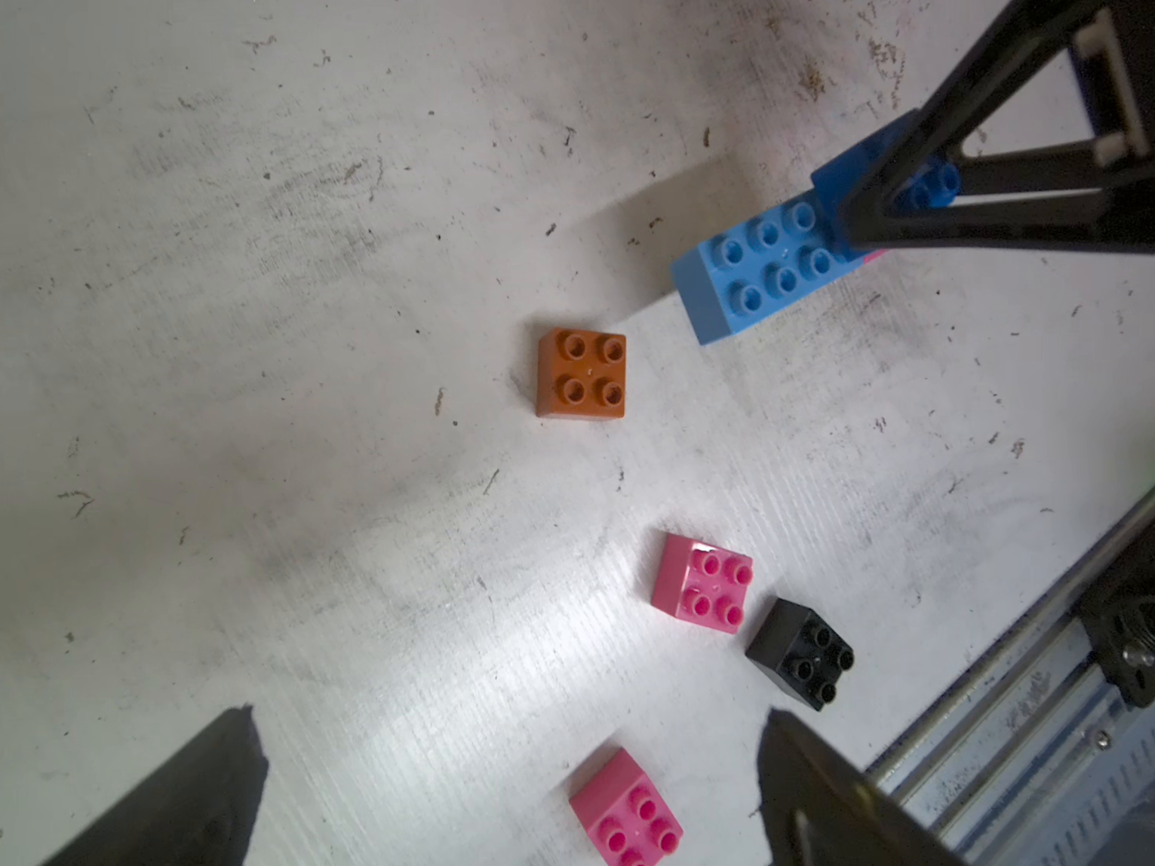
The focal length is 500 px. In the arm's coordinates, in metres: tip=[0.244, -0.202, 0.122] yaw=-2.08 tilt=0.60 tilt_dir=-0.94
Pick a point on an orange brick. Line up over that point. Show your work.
Orange brick: at (584, 375)
Where the gripper would land: (431, 608)
Offset right in the image ≈ 0.056 m
Offset up in the image ≈ 0.085 m
Image right, in the arm's axes = (cos(yaw), sin(yaw)) = (cos(-2.08), sin(-2.08)) = (-0.487, -0.873)
Image up, in the arm's axes = (-sin(yaw), cos(yaw)) = (0.873, -0.487)
Move = offset right * image right + offset up * image up = 0.056 * (-0.487, -0.873) + 0.085 * (0.873, -0.487) = (0.047, -0.090) m
Goal = tip + move = (0.244, -0.202) + (0.047, -0.090) = (0.291, -0.292) m
Length of the move = sqrt(0.047^2 + (-0.090)^2) = 0.102 m
Lined up to begin with (within 0.02 m)? 0.102 >= 0.02, so no
